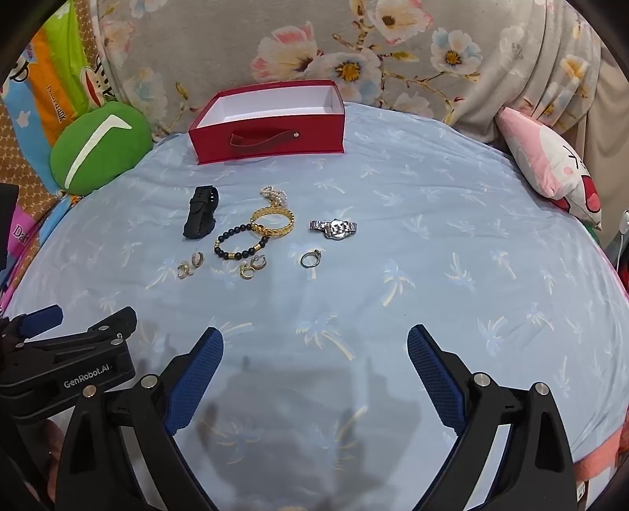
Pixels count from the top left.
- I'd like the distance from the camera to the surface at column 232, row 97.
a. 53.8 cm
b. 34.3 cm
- a
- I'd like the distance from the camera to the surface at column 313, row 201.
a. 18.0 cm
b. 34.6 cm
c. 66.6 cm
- b
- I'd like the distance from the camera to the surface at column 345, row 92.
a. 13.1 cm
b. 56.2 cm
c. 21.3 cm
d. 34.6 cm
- b
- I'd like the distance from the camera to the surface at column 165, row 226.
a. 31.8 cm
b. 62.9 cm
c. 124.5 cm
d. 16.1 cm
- a
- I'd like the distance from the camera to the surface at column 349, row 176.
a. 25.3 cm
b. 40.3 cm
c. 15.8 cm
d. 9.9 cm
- b
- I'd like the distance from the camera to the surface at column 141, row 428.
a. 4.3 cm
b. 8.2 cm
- a
